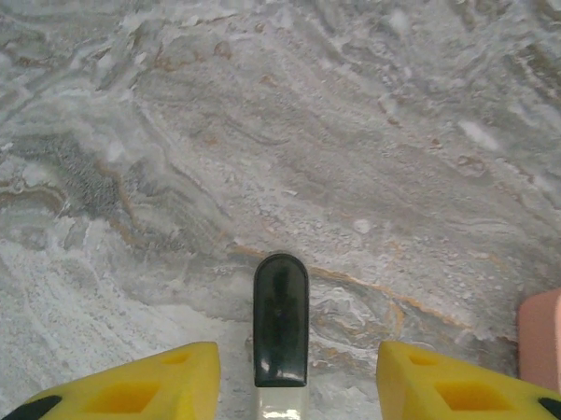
Prompt: Estimate how much forward motion is left before the fingertips come level with the tray at x=550, y=337. Answer in a sentence.
Response: The approach-axis offset between the TCP and the tray at x=550, y=337 is 3 inches.

Prompt: Compute the lateral displacement of the tray at x=550, y=337 from the center of the fingertips. Answer in a sentence.
Response: For the fingers to line up with the tray at x=550, y=337, the hand should shift 6 inches to the right.

